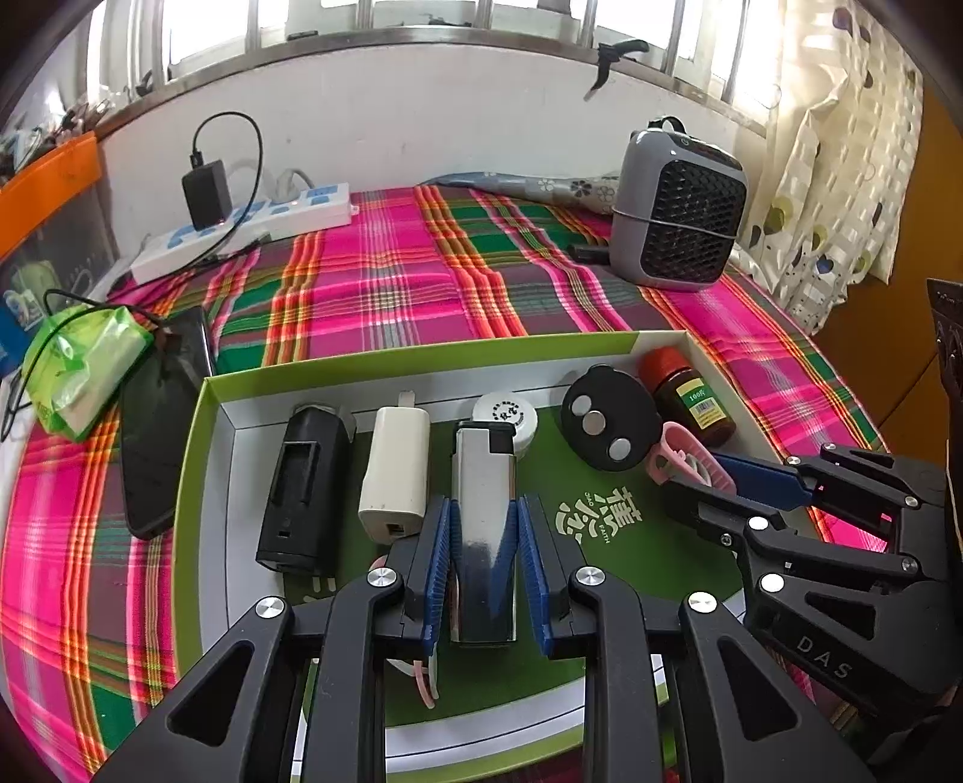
From the camera's viewpoint, the closer of the dark phone and the power strip is the dark phone.
Measured across, the white charger comes to 0.8 in.
The black disc seen at (607, 418) and the silver lighter seen at (484, 499) are 2.6 in apart.
The vector from the grey heater seen at (680, 204) to the black case seen at (304, 488) has a length of 11.2 in.
